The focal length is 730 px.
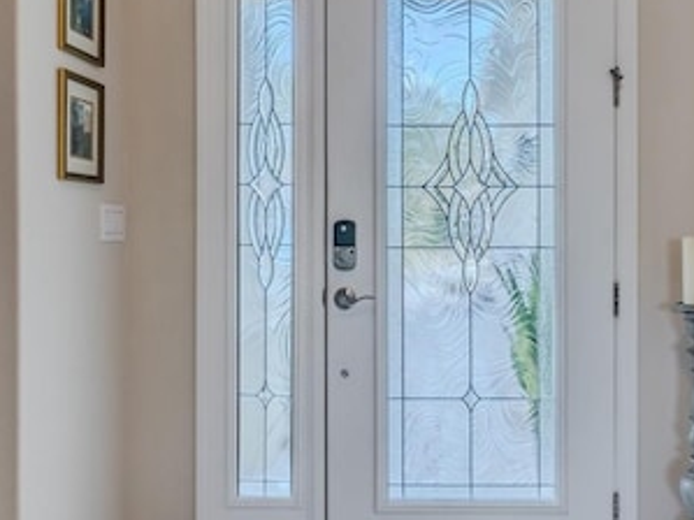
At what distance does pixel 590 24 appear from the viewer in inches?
85.7

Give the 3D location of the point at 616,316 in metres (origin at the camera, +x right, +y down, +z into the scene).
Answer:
(0.85, 0.18, 2.21)

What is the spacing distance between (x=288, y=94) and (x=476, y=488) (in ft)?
4.57

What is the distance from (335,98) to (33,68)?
84 cm

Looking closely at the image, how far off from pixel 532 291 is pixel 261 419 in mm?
961

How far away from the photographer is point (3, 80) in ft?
5.90

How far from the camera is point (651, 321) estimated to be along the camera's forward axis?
2200 mm

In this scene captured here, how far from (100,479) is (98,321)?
469mm

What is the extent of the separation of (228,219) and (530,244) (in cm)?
96

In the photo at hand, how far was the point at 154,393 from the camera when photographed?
7.97 feet

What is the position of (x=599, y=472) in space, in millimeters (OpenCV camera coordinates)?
(805, 671, 2228)

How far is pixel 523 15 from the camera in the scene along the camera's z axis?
222cm

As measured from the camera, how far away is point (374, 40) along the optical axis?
228 cm

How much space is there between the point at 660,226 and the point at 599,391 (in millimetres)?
556

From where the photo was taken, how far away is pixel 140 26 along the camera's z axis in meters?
2.39

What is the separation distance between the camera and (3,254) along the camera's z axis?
1.81 metres

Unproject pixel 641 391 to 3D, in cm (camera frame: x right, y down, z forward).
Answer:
(94, 42, 221)

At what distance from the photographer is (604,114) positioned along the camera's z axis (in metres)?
2.18
